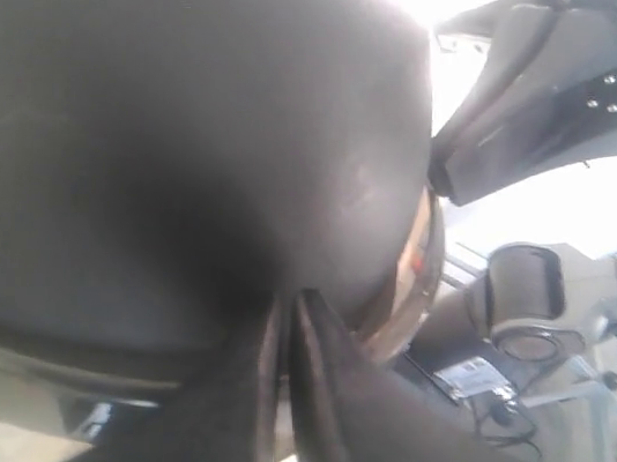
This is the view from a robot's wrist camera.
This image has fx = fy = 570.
distance camera pixel (604, 189)
(Unit: cm)
=> About 122.1 centimeters.
Tell me which of pixel (274, 345) and pixel (597, 442) is more distant from the lens.
=> Pixel (597, 442) is further.
Guess how far pixel (238, 342) is from the lens. (Unit: cm)
=> Somewhere near 9.2 centimeters.
how far away is pixel (610, 295) from pixel (597, 442)
(Unit: cm)
=> 153.8 centimeters
Would you say pixel (610, 295) is behind pixel (414, 404), depth-wise, from the camera's view? Answer yes or no.
=> Yes.
